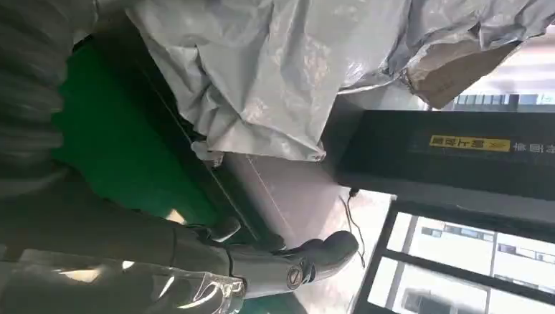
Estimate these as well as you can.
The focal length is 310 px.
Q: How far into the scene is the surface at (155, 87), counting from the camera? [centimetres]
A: 26.8 centimetres
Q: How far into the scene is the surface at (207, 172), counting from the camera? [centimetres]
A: 33.6 centimetres
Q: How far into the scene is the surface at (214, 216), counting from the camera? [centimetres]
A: 41.3 centimetres
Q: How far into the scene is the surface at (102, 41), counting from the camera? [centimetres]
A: 26.3 centimetres
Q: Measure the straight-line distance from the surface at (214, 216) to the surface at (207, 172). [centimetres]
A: 9.9 centimetres
